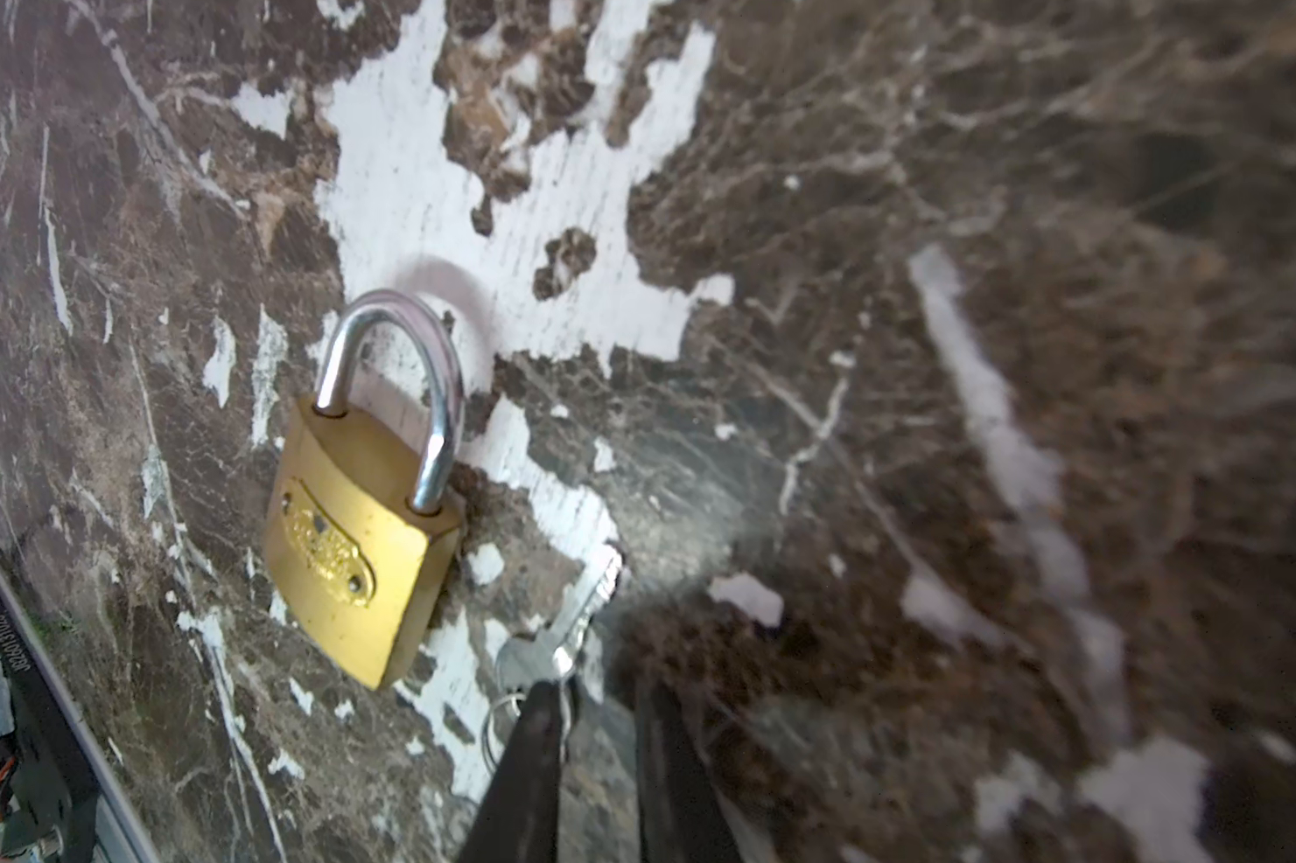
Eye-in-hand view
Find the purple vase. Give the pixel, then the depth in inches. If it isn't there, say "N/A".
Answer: N/A
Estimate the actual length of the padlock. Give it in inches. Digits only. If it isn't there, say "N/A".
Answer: 2.9
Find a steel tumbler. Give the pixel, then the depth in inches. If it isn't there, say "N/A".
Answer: N/A
